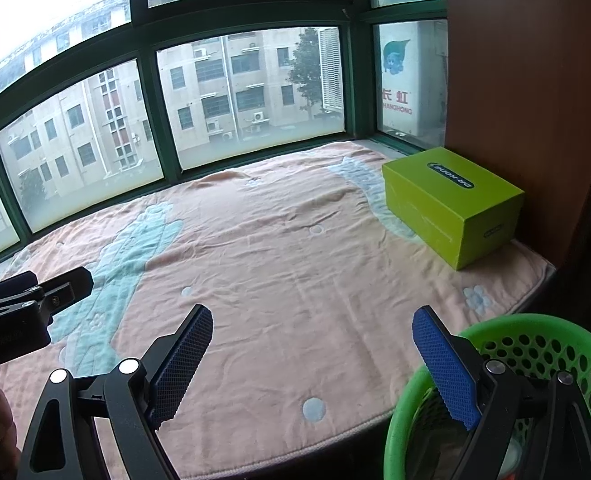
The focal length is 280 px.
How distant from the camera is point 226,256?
17.47 inches

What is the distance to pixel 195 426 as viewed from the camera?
219mm

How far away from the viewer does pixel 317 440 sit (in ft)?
0.66

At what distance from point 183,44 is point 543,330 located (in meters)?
0.93

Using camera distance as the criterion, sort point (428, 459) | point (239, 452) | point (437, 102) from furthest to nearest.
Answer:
point (437, 102), point (428, 459), point (239, 452)

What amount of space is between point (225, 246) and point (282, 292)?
159 millimetres

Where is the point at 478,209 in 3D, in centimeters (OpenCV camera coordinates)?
(22.9, -3.8, 29.6)

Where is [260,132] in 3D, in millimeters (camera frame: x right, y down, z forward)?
(-110, -330, 812)

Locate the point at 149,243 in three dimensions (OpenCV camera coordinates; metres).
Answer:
(-0.295, 0.008, 0.510)

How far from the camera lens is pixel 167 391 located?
0.07m

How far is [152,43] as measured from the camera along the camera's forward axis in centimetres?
52.0

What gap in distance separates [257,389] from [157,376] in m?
0.21

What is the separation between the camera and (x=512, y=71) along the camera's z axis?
0.26m

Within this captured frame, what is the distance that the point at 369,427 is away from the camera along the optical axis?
20.4 cm

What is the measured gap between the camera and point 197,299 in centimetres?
37.1

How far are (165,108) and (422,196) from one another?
681 millimetres

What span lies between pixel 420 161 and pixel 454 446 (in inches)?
17.08

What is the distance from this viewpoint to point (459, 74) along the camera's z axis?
357 millimetres

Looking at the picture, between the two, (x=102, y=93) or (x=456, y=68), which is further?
(x=102, y=93)

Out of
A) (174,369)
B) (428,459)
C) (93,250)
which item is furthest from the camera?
(93,250)

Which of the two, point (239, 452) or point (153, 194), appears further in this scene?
point (153, 194)

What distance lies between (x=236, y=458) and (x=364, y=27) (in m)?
1.02

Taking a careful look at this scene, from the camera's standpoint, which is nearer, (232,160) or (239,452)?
(239,452)
